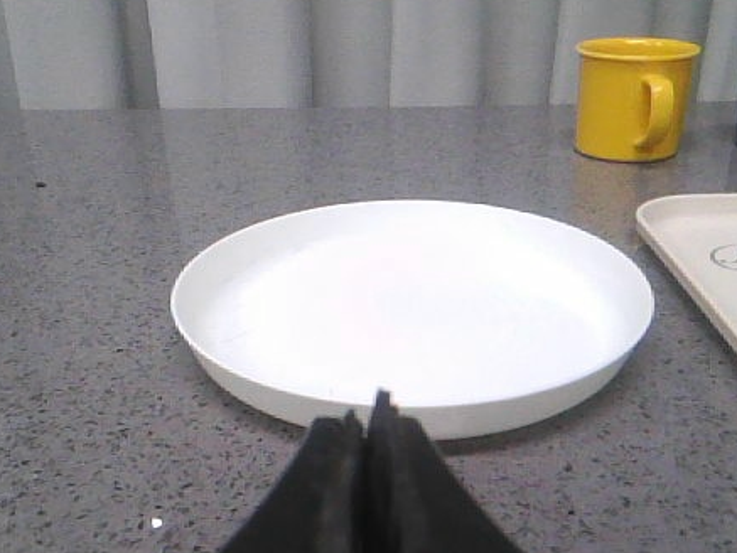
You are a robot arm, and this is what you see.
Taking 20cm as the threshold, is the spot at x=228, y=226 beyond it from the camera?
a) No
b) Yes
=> b) Yes
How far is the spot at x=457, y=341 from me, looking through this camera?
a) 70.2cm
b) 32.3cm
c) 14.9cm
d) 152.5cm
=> b) 32.3cm
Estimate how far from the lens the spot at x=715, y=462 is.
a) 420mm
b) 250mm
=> b) 250mm
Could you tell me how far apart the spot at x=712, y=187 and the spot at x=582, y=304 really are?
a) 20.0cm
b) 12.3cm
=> a) 20.0cm
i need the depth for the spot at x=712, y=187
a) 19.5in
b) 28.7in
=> a) 19.5in
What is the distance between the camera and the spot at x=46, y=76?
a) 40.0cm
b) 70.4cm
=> b) 70.4cm
